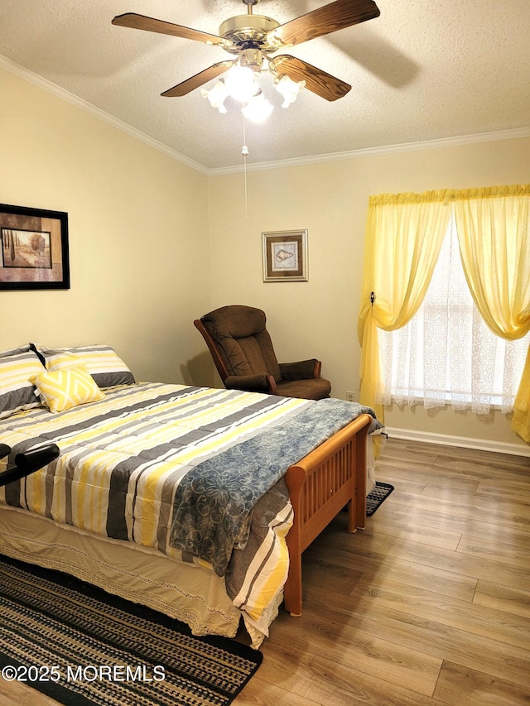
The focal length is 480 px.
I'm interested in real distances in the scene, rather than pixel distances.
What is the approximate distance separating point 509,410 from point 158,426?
9.73ft

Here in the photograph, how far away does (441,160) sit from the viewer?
4.06 meters

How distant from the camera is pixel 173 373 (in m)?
4.59

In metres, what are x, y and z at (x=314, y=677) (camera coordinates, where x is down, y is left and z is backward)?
(1.17, -0.18, -1.74)

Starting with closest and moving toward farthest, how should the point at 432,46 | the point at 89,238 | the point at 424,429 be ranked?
1. the point at 432,46
2. the point at 89,238
3. the point at 424,429

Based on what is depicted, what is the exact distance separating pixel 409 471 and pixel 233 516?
231cm

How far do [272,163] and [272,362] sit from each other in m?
1.96

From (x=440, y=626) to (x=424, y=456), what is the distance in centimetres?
210

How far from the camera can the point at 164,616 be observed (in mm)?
2049

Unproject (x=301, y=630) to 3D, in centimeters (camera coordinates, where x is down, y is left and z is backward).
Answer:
(114, -15, -198)

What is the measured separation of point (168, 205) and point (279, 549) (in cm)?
348

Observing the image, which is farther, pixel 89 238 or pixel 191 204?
pixel 191 204

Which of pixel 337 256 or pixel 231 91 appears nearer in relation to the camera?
pixel 231 91

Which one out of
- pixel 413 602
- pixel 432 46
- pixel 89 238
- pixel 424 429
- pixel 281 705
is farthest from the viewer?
pixel 424 429

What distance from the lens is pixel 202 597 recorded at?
188 centimetres

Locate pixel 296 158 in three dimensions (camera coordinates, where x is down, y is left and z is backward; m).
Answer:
(-1.85, -0.30, -4.59)

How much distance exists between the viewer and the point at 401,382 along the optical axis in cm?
439

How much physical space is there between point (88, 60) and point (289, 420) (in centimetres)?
235

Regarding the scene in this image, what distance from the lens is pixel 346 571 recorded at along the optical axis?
239 centimetres

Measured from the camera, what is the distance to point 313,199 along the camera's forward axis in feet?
15.1

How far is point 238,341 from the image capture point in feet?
14.2

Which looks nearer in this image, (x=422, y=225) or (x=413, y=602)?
(x=413, y=602)

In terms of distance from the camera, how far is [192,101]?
10.8ft
